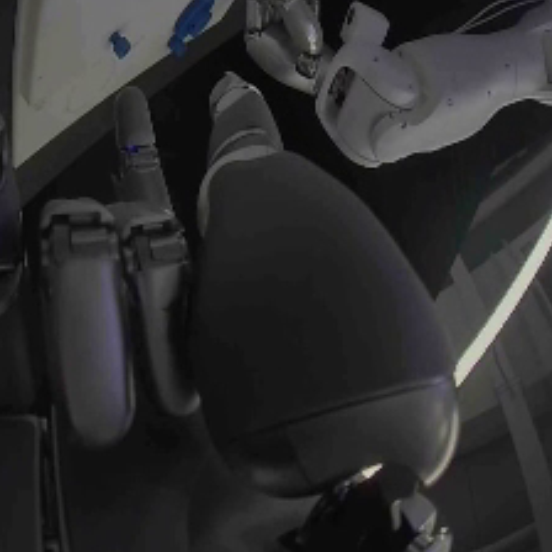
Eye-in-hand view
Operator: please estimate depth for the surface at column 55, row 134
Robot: 27.5 cm
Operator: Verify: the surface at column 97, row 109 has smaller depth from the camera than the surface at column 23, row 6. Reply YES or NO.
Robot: NO
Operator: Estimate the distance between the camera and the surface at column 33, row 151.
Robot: 25.9 cm
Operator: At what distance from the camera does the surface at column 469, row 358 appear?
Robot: 176.6 cm
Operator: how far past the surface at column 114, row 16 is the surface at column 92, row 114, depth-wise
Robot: 15.9 cm
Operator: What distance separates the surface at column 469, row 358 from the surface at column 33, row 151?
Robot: 207.9 cm
